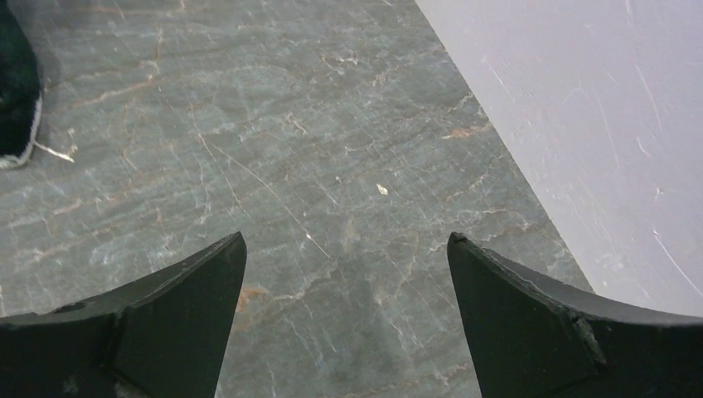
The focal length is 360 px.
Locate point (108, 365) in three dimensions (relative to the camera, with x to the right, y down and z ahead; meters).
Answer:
(-0.044, 0.030, 0.065)

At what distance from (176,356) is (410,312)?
0.161 meters

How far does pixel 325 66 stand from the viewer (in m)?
0.331

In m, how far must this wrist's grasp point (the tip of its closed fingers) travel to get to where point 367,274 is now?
0.087

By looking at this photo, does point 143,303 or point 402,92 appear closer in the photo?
point 143,303

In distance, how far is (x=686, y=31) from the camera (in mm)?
247

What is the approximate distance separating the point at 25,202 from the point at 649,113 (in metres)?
0.417

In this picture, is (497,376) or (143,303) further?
(497,376)

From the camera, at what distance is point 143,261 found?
0.642 feet

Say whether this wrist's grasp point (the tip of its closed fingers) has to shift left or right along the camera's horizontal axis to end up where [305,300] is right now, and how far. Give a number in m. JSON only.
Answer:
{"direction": "left", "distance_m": 0.024}

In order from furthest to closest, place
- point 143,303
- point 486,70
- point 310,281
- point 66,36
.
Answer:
1. point 486,70
2. point 66,36
3. point 310,281
4. point 143,303

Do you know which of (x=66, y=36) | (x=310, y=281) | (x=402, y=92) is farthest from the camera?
(x=402, y=92)

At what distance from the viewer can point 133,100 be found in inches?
9.82

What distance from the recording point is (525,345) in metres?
0.085

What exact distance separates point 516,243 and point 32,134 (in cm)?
33.4

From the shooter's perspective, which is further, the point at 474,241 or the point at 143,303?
the point at 474,241

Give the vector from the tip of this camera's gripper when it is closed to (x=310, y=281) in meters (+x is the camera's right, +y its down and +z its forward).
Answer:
(-0.022, 0.032, 0.068)

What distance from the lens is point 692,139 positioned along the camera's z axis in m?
0.248

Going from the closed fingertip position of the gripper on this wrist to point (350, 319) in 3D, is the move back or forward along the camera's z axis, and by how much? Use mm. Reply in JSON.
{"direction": "forward", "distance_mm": 62}

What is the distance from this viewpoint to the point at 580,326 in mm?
65

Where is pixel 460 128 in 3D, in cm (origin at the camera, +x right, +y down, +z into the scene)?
(10.5, -6.8, 34.0)

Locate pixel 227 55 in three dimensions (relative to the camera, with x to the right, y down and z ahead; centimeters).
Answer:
(-10.3, -12.3, 30.1)

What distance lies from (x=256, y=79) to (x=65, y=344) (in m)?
0.272

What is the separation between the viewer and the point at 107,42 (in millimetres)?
271

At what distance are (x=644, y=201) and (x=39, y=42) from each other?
1.524 feet

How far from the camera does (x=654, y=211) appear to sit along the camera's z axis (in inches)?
10.68

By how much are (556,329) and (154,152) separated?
24.0cm
